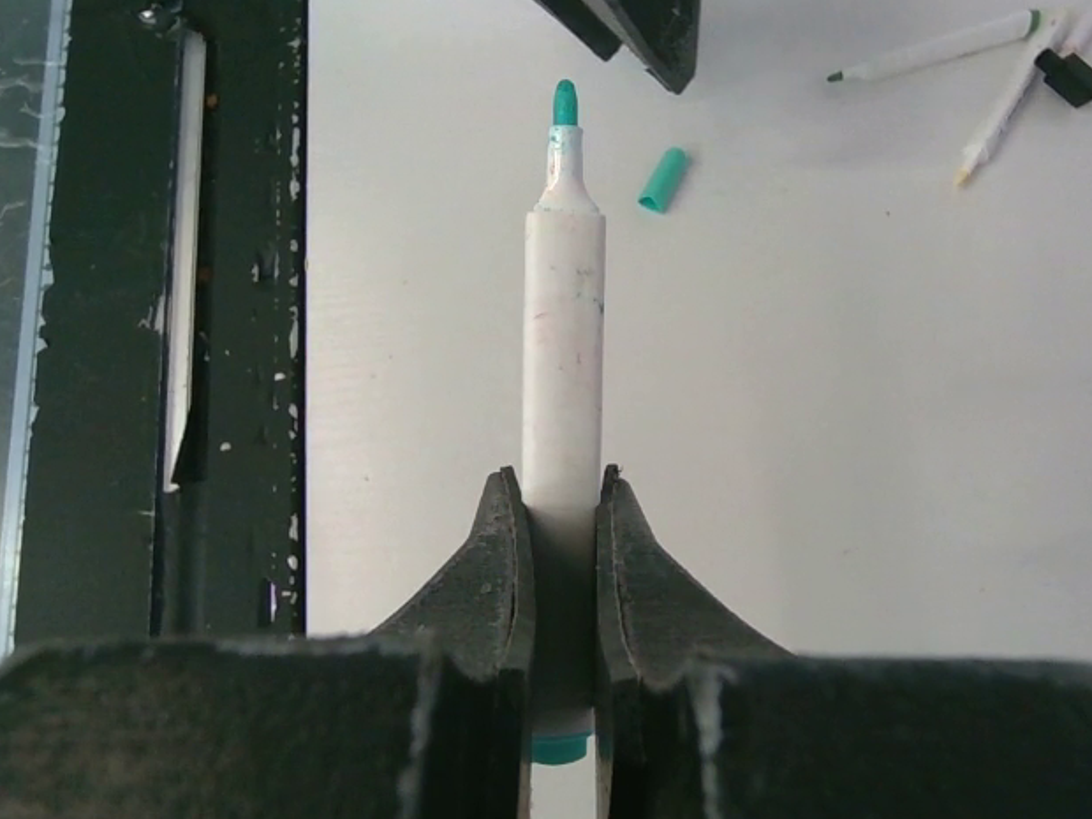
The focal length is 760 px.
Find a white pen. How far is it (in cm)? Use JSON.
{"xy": [1004, 30], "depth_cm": 37.7}
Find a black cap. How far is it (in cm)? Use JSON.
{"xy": [1073, 78], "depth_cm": 36.0}
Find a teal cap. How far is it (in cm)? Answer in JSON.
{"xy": [668, 175], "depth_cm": 35.9}
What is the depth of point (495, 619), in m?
0.081
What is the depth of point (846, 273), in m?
0.352
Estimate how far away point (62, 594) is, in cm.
31.7
